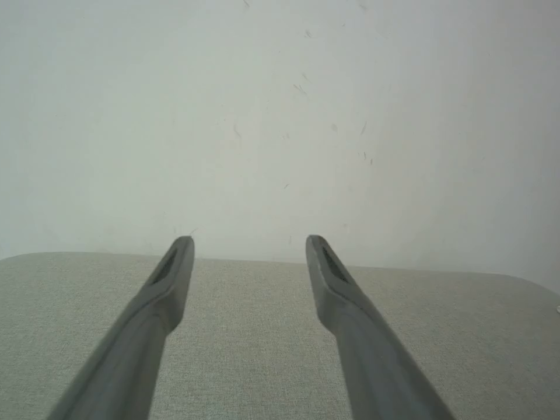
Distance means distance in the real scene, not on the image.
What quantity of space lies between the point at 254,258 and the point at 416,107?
1.551ft

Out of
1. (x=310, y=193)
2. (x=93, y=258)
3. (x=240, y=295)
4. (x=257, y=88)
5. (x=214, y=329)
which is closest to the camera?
(x=214, y=329)

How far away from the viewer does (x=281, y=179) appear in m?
0.612

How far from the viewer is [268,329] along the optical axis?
0.343m

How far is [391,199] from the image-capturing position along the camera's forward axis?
0.670 m

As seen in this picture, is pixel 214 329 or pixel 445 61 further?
pixel 445 61

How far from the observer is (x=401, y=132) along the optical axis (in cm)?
61.8

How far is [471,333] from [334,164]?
36.9 centimetres

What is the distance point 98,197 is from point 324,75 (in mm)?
515

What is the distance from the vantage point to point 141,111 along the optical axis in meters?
0.524

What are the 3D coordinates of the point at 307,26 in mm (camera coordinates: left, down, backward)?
(-50, -334, -520)

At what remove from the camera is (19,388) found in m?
0.231

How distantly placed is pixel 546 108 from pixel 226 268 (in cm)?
77.8

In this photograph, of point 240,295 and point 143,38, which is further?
point 143,38

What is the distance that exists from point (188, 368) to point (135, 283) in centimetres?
18.4

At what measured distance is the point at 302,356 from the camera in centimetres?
31.1

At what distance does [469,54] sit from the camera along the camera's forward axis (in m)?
0.587

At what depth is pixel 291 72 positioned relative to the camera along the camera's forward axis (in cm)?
54.3

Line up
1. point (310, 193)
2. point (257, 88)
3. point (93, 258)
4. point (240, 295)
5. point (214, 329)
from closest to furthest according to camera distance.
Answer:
point (214, 329) → point (240, 295) → point (93, 258) → point (257, 88) → point (310, 193)

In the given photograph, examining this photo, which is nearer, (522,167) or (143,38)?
(143,38)

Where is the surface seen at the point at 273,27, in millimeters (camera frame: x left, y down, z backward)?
(11, -330, -511)

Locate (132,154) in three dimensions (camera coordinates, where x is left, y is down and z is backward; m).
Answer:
(0.291, -0.108, -0.550)
